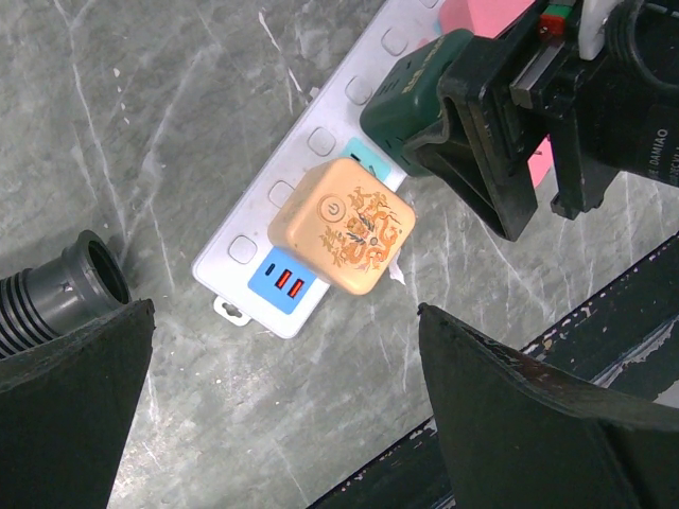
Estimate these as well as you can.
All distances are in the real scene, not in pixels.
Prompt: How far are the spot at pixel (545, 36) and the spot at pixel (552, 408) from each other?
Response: 117 millimeters

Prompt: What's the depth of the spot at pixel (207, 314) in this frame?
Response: 301 millimeters

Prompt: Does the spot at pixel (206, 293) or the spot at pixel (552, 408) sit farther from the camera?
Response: The spot at pixel (206, 293)

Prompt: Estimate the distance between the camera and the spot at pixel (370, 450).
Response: 346 millimeters

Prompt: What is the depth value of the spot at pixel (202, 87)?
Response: 292 millimeters

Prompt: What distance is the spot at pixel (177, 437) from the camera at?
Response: 298 millimeters

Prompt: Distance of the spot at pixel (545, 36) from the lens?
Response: 143 millimeters

